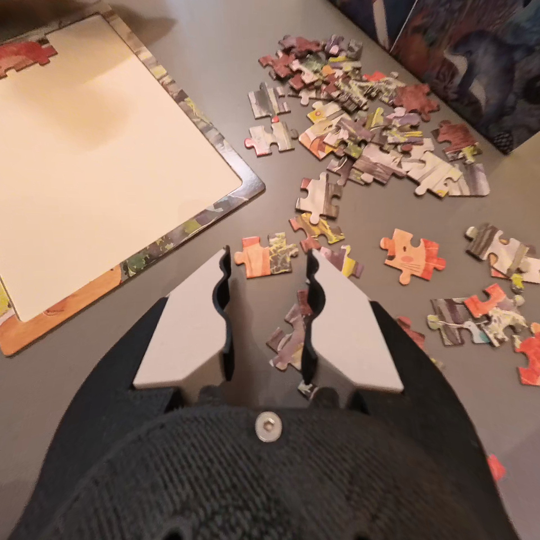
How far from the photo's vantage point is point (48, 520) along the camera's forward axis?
0.041 metres

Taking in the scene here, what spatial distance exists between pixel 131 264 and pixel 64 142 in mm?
136

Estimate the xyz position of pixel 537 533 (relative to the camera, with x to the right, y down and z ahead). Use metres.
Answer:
(0.147, 0.145, 0.125)

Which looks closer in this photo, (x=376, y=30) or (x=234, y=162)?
(x=234, y=162)

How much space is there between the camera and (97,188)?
0.611ft

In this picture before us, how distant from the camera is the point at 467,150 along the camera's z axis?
0.197 m

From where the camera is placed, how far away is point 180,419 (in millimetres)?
51

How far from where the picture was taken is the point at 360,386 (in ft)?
0.203

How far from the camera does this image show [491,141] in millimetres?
200

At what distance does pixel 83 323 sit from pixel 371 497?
7.39 inches

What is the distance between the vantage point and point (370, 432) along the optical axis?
0.049 metres

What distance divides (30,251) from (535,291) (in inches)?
14.73

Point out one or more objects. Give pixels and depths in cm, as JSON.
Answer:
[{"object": "puzzle tray", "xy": [204, 125], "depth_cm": 20.5}]

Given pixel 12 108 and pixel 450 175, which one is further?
pixel 12 108

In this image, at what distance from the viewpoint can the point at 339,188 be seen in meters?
0.186

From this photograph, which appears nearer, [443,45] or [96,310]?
[96,310]

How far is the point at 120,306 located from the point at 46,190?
122 millimetres

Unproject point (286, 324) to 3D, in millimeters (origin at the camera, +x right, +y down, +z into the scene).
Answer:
(11, 38, 157)
